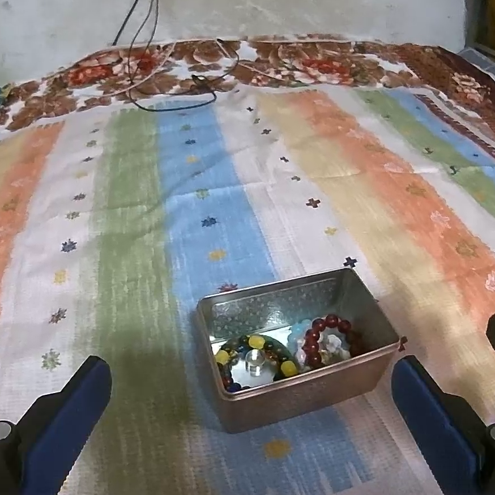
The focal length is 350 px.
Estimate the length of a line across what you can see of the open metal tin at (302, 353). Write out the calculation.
Physical size ≈ 11.2 cm
Edges: (282, 281), (318, 409)
Size in pixels = √((318 - 282)² + (409 - 281)²) = 133 px
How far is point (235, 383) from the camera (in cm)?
28.3
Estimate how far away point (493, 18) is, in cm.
79.3
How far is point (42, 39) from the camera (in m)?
0.76
